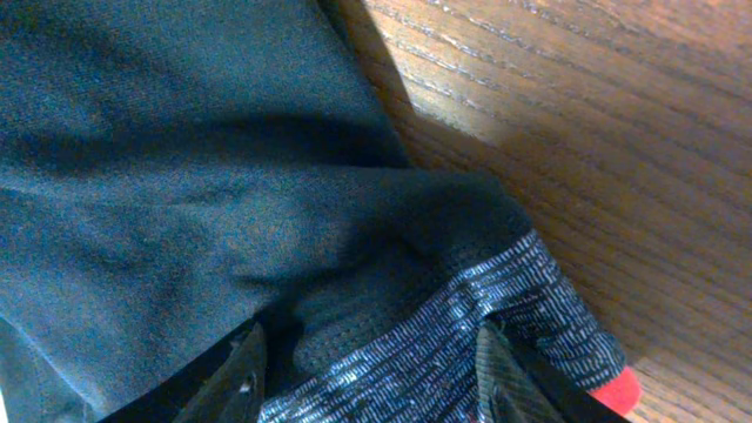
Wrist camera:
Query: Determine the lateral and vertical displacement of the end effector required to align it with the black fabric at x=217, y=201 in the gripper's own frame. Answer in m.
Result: left 0.041 m, then up 0.031 m
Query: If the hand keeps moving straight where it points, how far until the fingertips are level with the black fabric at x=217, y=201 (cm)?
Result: 2.1 cm
